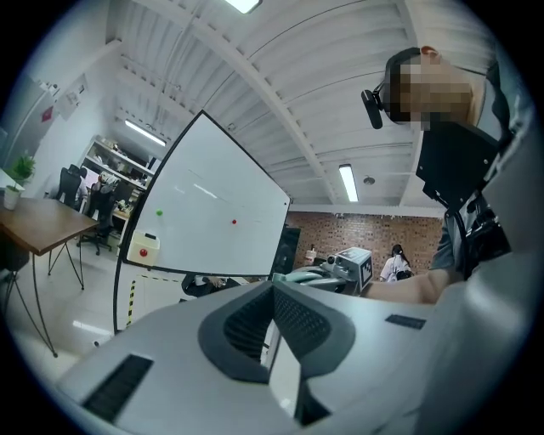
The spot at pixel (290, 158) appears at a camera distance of 3.22 metres.
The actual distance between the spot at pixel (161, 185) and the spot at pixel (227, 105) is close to 2.50 metres.
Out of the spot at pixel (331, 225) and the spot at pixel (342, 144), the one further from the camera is the spot at pixel (331, 225).
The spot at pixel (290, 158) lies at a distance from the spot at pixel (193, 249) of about 3.14 metres.
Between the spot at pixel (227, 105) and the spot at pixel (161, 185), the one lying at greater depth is the spot at pixel (227, 105).
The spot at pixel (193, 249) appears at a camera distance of 0.78 metres.
